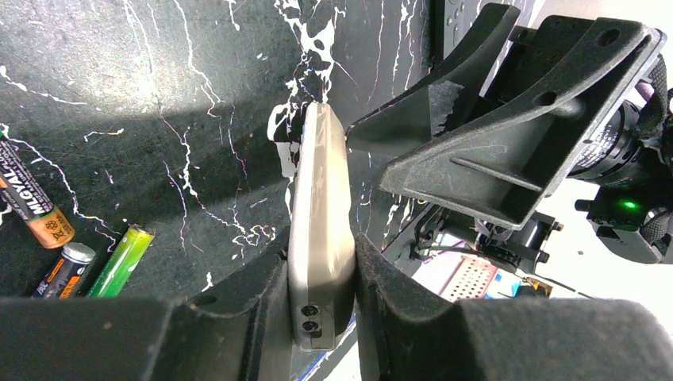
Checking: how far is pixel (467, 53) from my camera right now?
Approx. 0.198 m.
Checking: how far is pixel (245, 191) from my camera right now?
Approx. 0.189 m.
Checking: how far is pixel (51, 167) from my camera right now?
Approx. 0.114 m.
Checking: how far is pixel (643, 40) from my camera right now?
Approx. 0.138 m.
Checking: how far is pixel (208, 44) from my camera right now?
Approx. 0.141 m.
